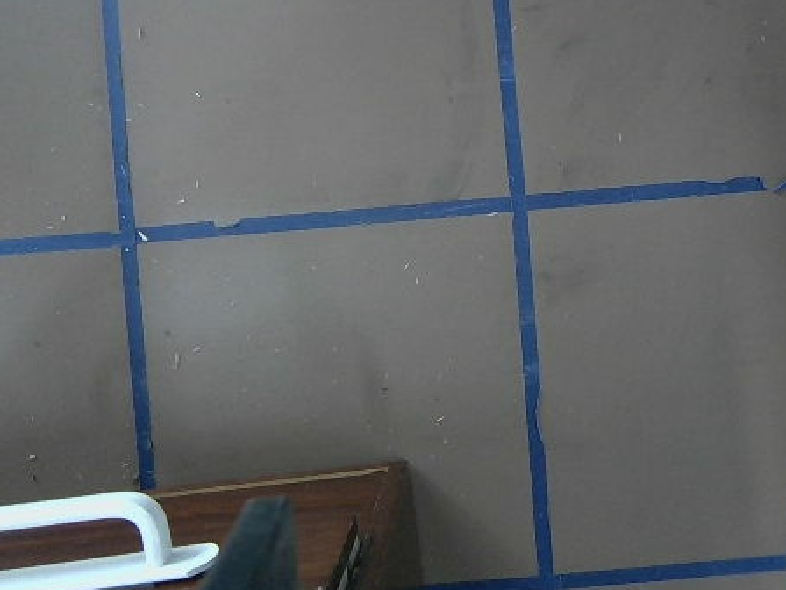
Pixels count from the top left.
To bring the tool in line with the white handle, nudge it left.
